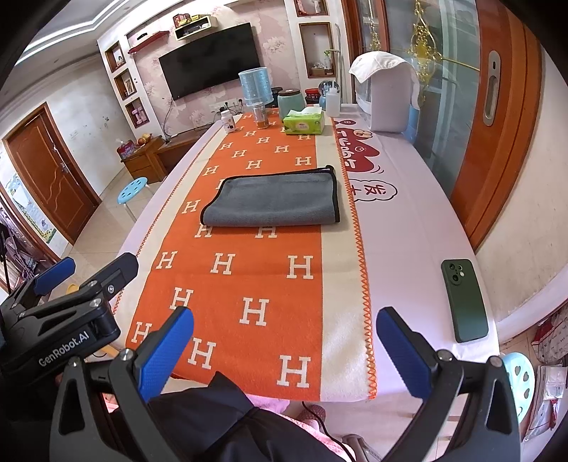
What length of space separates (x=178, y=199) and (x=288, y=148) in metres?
0.38

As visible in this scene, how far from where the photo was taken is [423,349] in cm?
6.9

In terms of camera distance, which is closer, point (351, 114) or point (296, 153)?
point (296, 153)

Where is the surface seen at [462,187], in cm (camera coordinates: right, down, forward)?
(42.3, -13.6, 37.6)

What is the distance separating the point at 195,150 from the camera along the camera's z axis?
80.6 centimetres

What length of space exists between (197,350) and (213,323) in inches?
2.14

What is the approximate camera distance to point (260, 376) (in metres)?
0.27

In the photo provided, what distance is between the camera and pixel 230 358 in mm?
288

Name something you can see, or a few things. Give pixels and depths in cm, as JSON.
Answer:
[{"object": "dark green phone", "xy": [463, 300], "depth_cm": 26.0}]

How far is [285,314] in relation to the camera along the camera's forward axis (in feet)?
1.06

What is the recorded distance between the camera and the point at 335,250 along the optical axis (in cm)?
38.1

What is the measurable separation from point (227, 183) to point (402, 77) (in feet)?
2.12

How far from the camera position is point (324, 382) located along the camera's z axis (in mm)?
247

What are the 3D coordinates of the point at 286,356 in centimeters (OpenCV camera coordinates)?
(0.2, 15.9, 28.0)

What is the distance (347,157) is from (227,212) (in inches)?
14.75

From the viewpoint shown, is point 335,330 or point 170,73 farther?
point 170,73

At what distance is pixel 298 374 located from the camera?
0.857 ft

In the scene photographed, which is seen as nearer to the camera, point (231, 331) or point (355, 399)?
point (355, 399)
